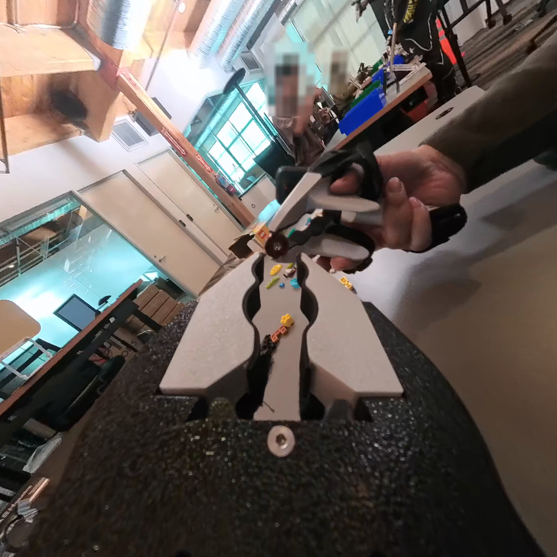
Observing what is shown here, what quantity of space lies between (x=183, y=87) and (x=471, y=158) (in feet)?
18.034

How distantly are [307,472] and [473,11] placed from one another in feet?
21.418

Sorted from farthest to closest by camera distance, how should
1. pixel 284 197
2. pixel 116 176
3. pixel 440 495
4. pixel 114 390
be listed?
pixel 116 176 > pixel 284 197 > pixel 114 390 > pixel 440 495

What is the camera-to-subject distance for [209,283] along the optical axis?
14.808ft

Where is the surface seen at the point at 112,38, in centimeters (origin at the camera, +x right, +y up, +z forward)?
(-158.4, 229.8, 223.7)

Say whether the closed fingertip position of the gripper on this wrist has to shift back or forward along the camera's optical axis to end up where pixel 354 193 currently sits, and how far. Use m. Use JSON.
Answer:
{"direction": "forward", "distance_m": 0.026}

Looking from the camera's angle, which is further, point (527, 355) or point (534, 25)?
point (534, 25)

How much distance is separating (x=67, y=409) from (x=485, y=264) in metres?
2.623

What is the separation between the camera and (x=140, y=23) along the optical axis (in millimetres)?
2314

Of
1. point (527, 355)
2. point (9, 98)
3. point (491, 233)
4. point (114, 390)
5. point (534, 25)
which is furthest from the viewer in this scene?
point (9, 98)

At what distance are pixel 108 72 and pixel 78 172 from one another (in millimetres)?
1455

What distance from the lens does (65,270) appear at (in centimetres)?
319.7

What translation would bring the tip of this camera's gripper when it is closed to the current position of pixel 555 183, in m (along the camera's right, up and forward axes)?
(0.236, 0.066, 0.047)

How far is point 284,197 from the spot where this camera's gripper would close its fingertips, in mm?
159

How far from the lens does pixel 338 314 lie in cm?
8.8

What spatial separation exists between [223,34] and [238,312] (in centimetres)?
570.1

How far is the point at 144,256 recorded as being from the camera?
3.918 m

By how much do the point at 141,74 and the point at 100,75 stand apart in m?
1.465

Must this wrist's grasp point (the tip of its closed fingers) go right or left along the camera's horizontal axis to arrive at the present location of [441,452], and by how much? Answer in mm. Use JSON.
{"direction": "right", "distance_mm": 36}

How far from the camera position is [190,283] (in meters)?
4.356

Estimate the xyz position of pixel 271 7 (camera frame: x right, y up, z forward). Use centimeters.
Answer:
(-13.3, 552.5, 475.8)

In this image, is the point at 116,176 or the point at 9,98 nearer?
the point at 9,98

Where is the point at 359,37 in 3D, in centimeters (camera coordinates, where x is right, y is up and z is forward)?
(167.2, 495.0, 480.1)

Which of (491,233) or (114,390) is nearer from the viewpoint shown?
(114,390)

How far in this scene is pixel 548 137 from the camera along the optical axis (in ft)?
0.624

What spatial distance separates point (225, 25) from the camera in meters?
3.796

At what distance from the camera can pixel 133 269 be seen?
382.1 cm
